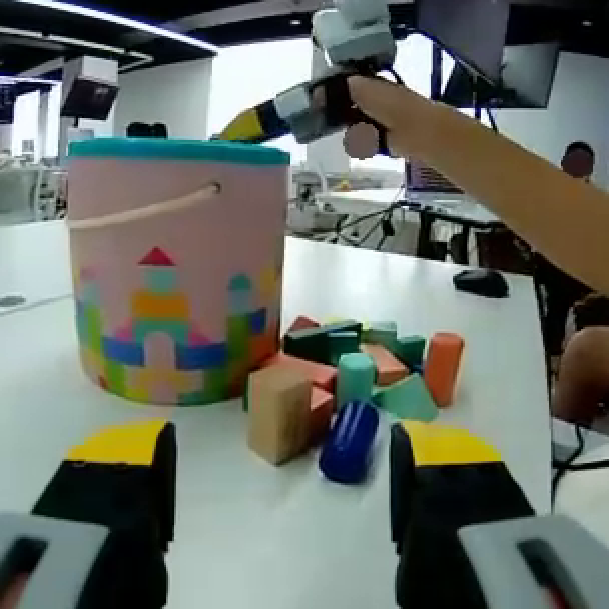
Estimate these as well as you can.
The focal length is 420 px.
Width of the toy bucket at column 175, row 221 please. Answer: 16.9 centimetres
Depth comparison between the tan cube at column 277, row 387 and the toy bucket at column 175, row 221: which is farther? Answer: the toy bucket
How far away from the viewer does the blue cylinder at column 349, row 445 sit? Answer: 23.5 centimetres
